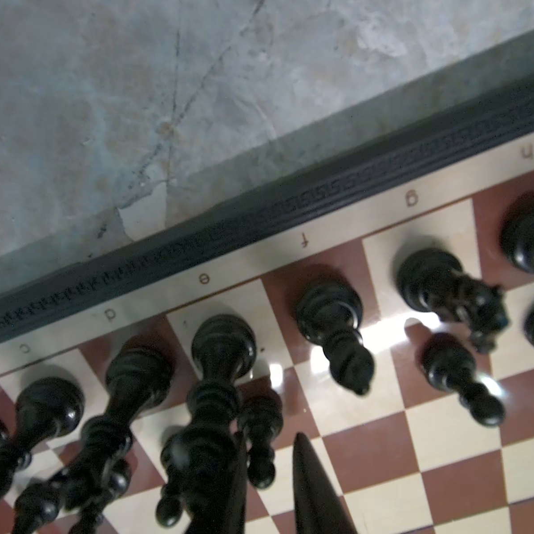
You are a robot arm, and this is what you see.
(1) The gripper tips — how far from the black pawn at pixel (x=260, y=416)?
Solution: approximately 9 mm
